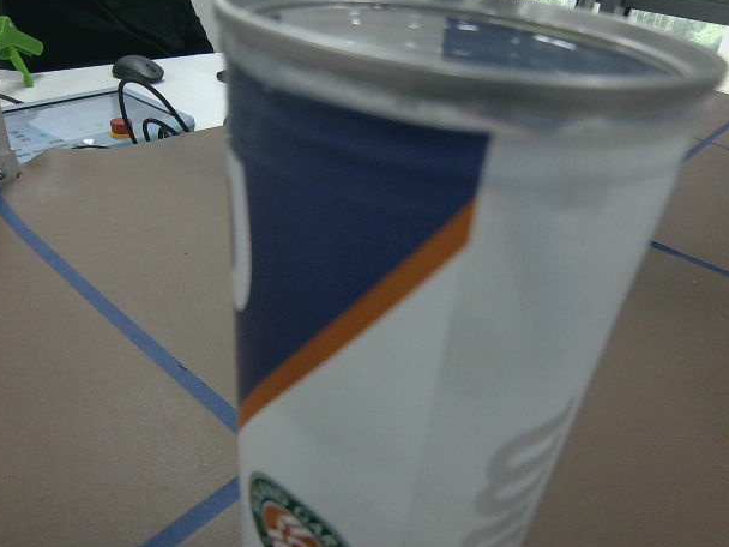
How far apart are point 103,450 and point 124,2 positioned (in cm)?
127.8

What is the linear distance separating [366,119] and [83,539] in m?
0.213

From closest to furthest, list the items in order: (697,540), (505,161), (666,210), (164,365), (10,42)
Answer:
(505,161), (697,540), (164,365), (666,210), (10,42)

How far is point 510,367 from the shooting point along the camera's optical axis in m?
0.107

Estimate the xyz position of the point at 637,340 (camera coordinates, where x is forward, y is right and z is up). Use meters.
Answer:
(0.379, 0.186, -0.045)

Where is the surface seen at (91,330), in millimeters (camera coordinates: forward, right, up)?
(335, -164, -34)

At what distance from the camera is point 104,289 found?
369mm

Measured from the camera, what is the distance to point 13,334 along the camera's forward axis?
1.068ft

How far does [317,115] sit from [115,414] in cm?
22.7

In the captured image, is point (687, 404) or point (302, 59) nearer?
point (302, 59)

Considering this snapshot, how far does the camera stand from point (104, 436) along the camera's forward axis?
0.893 ft

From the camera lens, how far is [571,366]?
12.1cm

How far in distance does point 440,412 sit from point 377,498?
0.074 feet

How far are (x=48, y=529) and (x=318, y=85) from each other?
0.225 m

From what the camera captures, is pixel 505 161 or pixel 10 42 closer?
pixel 505 161

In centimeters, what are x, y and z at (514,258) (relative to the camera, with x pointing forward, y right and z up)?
(10.1, 2.7, 0.3)

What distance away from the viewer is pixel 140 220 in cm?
44.9

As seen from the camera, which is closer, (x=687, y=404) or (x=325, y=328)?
(x=325, y=328)

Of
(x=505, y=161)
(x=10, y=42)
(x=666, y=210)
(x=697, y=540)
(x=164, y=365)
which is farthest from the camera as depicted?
(x=10, y=42)

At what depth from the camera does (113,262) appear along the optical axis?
0.398m

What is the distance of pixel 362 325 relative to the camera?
0.107 m

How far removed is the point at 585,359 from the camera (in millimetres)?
131

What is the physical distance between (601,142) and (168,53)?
57.27 inches
